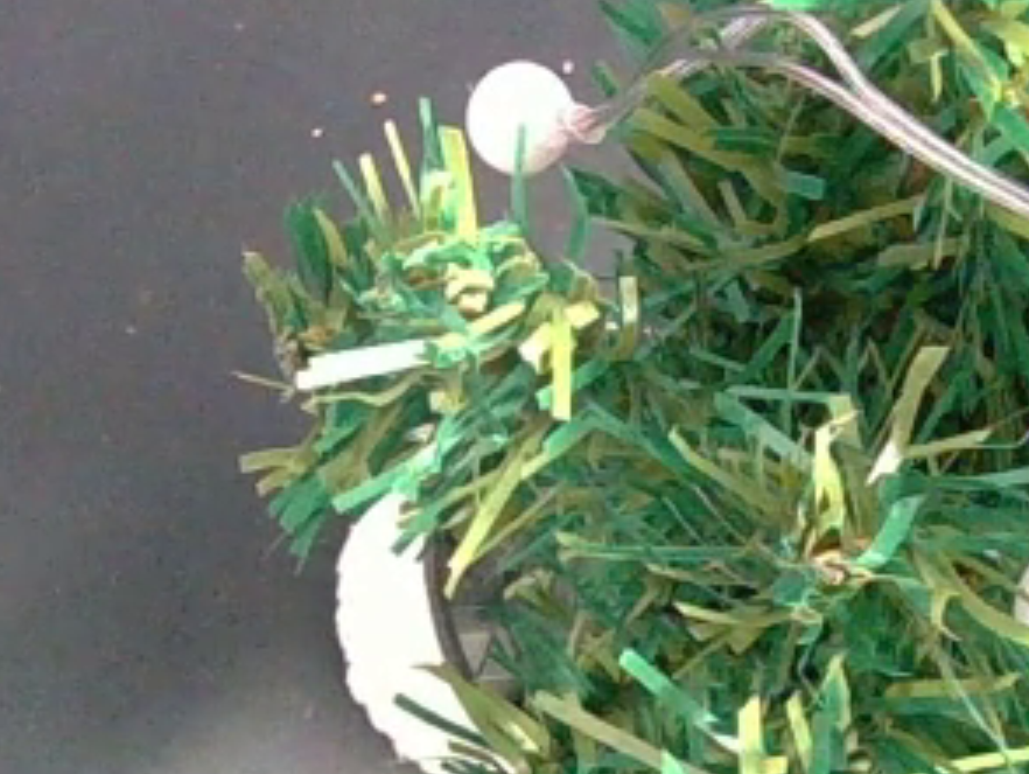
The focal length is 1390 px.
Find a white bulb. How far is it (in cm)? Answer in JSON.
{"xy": [523, 103], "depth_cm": 19.6}
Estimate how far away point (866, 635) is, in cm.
11.6
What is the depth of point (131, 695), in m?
0.29
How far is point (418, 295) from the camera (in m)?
0.12
